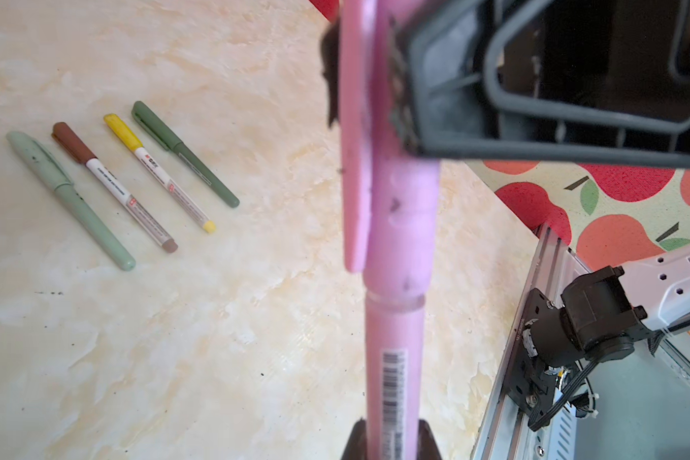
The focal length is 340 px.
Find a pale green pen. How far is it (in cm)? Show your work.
Location: (29, 149)
Edges: (13, 131), (134, 265)
Span in the image = √((134 − 13)² + (265 − 131)²) = 181 px
True span ≈ 13.8 cm
Depth = focal length × true span / span in the image = 340 × 13.8 / 181 = 25.9 cm
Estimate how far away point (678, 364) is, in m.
0.694
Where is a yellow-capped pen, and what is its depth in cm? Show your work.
Location: (113, 122)
Edges: (107, 114), (212, 232)
Span in the image = √((212 − 107)² + (232 − 114)²) = 158 px
True span ≈ 14.3 cm
Depth = focal length × true span / span in the image = 340 × 14.3 / 158 = 30.8 cm
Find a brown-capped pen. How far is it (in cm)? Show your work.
Location: (63, 134)
Edges: (54, 125), (172, 252)
Span in the image = √((172 − 54)² + (252 − 125)²) = 173 px
True span ≈ 14.2 cm
Depth = focal length × true span / span in the image = 340 × 14.2 / 173 = 27.9 cm
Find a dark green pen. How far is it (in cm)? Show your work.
Location: (144, 115)
Edges: (133, 105), (235, 207)
Span in the image = √((235 − 133)² + (207 − 105)²) = 144 px
True span ≈ 13.6 cm
Depth = focal length × true span / span in the image = 340 × 13.6 / 144 = 32.1 cm
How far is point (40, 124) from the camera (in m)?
0.295
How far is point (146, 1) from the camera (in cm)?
44.0
